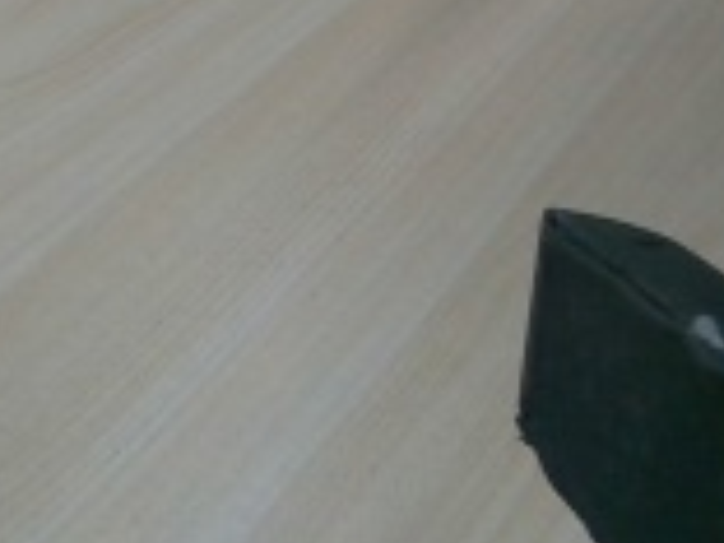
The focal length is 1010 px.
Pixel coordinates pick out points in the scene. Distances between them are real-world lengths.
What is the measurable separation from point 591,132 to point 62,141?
0.465 ft

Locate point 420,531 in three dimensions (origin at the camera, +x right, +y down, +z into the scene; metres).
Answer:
(0.010, 0.049, 0.199)

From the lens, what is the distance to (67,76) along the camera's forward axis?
0.282 meters

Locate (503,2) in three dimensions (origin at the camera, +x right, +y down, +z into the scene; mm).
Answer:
(42, -84, 325)

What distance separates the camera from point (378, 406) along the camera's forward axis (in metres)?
0.217

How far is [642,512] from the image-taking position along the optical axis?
0.299 ft

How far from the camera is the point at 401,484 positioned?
0.205 m

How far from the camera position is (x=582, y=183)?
0.270 meters

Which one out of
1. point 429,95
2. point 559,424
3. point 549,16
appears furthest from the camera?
point 549,16

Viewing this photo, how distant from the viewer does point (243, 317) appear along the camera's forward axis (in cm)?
22.8

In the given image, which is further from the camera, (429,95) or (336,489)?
(429,95)

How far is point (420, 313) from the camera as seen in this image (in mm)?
235

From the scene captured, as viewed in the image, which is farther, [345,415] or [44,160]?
[44,160]

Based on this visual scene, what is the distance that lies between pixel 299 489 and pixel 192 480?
0.021 meters

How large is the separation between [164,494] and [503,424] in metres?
0.070

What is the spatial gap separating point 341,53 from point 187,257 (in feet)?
0.308

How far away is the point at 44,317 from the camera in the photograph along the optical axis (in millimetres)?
222

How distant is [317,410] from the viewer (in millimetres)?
214

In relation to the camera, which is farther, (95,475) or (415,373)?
(415,373)

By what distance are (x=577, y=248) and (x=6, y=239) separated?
0.570 feet

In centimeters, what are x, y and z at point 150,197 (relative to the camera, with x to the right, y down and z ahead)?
(-5.4, -1.9, 25.1)

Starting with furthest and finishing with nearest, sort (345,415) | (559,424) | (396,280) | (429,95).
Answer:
(429,95) → (396,280) → (345,415) → (559,424)

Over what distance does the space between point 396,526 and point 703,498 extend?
122 mm
